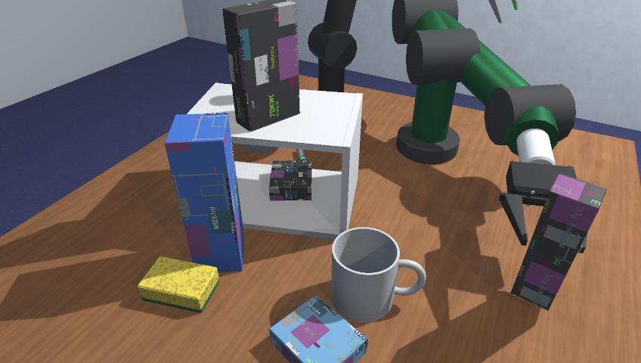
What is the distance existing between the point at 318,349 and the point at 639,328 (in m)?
0.411

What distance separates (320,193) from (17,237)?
1.602ft

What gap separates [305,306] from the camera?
0.556 m

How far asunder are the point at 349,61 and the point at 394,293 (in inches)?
20.87

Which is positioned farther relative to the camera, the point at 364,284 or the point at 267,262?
the point at 267,262

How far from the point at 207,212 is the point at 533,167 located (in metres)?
0.444

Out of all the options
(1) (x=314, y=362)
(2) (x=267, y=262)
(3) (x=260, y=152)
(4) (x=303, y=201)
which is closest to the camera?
(1) (x=314, y=362)

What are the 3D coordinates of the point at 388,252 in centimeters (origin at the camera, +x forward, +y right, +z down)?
(58.6, 8.9, 9.4)

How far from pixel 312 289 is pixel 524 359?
276 mm

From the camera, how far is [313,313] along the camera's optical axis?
0.547 metres

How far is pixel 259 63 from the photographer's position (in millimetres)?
586

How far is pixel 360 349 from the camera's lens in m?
0.515

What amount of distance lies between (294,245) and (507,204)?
0.311 meters

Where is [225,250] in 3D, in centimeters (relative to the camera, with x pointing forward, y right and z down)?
(61.5, -13.2, 9.6)

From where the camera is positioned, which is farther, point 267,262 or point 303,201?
point 303,201

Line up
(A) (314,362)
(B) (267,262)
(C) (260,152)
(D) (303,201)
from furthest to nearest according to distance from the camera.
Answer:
(C) (260,152)
(D) (303,201)
(B) (267,262)
(A) (314,362)

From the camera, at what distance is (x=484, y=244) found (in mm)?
687

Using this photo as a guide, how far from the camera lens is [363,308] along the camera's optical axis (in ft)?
1.820

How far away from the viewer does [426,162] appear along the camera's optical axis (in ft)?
2.845

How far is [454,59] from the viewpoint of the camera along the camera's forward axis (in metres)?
0.764

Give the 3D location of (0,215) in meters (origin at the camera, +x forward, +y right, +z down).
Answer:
(2.100, -1.516, 0.163)

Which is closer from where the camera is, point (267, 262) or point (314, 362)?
point (314, 362)

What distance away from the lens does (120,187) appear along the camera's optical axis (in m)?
0.807
